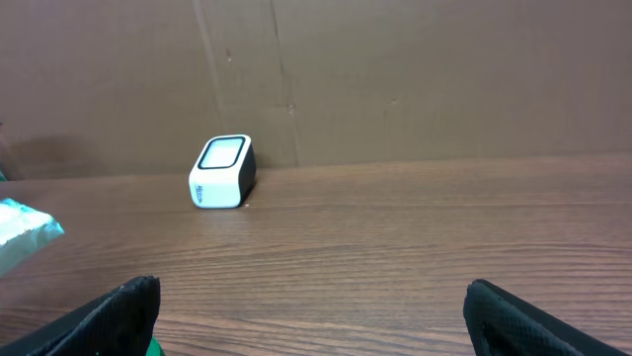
Estimate depth: pixel x=424, y=258.
36.7 cm.
how far between pixel x=225, y=172 and pixel x=422, y=144
35.5 cm.
Could you estimate how far pixel x=422, y=144 is from the camera?
59.2 cm.
Give me the range from the camera to pixel x=262, y=143.
65.4 cm.
depth of pixel x=120, y=135
71.2 cm.
How far are pixel x=262, y=143 and pixel x=424, y=258 from each other?
40.2 cm.
What's the as-the-crow-flies distance from pixel x=255, y=212 to pixel x=93, y=262?
23.5 cm.
